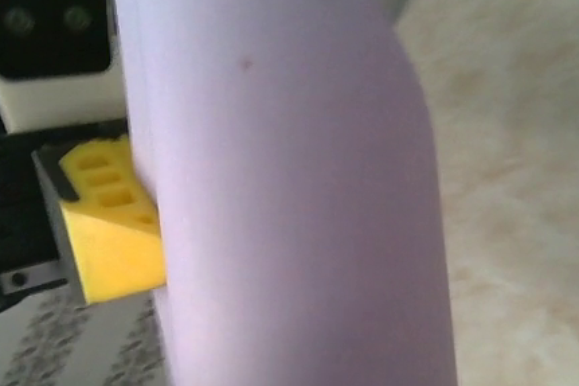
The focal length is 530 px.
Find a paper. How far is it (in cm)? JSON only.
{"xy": [294, 271], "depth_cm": 7.2}
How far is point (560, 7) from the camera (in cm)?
47.5
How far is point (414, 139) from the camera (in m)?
0.077
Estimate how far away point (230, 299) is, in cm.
7.4
